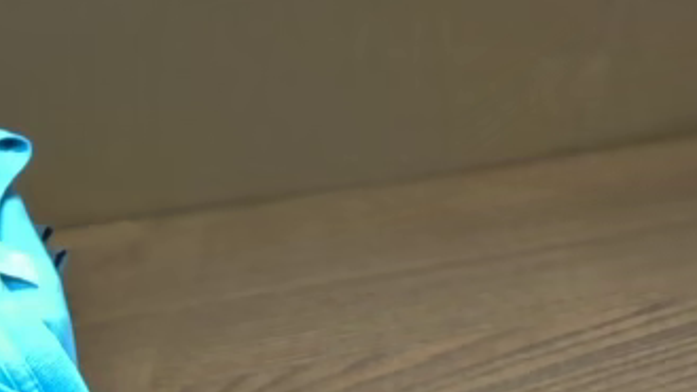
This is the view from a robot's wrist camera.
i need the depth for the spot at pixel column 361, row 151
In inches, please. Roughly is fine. 25
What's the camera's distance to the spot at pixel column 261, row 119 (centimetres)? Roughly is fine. 59
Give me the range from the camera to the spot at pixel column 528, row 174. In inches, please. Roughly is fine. 25
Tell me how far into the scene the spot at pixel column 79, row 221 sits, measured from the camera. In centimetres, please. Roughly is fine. 60
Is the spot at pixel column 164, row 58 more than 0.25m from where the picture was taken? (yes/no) yes
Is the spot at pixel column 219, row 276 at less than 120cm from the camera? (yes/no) yes
